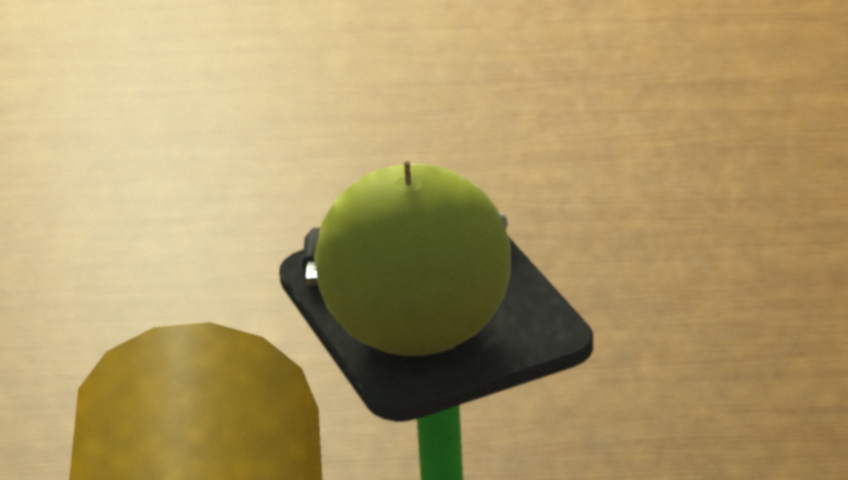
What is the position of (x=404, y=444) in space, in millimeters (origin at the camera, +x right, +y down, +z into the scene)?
(-11, 112, 1136)

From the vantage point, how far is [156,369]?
1.871ft

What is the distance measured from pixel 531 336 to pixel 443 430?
0.080 m

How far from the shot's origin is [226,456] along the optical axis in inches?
21.33

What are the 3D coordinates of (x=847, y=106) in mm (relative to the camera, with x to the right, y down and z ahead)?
(287, -90, 1404)

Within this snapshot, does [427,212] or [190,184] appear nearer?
[427,212]

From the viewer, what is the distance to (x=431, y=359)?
2.857 ft

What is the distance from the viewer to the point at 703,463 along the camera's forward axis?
1.111m

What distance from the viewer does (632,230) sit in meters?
1.295

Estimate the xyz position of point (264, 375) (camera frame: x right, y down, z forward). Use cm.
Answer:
(-4.4, 3.8, 57.7)

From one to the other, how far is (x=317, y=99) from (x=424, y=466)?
538mm

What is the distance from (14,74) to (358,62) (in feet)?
0.815

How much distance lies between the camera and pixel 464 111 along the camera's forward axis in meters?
1.423

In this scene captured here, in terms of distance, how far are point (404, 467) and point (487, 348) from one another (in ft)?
0.850

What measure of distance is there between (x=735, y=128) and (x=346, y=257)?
608mm

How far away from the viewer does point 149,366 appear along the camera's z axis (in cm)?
57.2

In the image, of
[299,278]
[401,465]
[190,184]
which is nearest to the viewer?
[299,278]

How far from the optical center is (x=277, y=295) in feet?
4.120

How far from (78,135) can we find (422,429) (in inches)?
22.01

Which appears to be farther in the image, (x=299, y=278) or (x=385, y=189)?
(x=299, y=278)

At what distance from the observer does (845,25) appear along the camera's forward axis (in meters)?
1.496

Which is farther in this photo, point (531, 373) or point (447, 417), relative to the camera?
point (447, 417)

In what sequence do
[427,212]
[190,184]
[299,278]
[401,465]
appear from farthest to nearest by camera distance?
1. [190,184]
2. [401,465]
3. [299,278]
4. [427,212]
